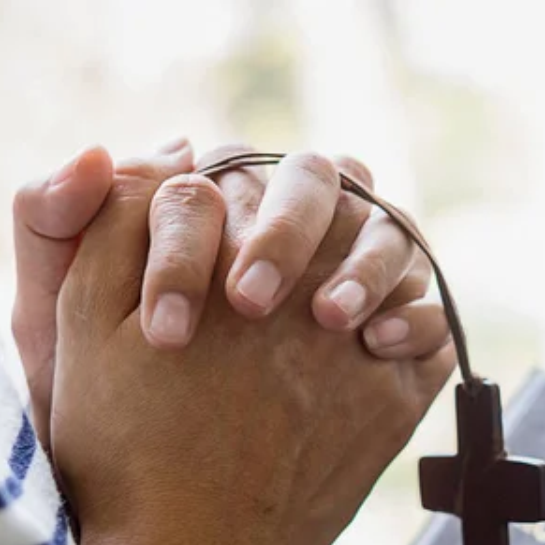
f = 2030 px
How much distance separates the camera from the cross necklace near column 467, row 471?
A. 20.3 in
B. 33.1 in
A.
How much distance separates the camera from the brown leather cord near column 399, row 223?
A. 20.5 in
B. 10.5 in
A.
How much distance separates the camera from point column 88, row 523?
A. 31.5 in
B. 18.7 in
B.
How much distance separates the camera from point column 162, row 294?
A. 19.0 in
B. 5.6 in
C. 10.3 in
A.
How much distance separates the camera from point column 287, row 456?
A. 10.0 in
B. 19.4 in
B.
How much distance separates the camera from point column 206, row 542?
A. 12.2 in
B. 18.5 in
B.
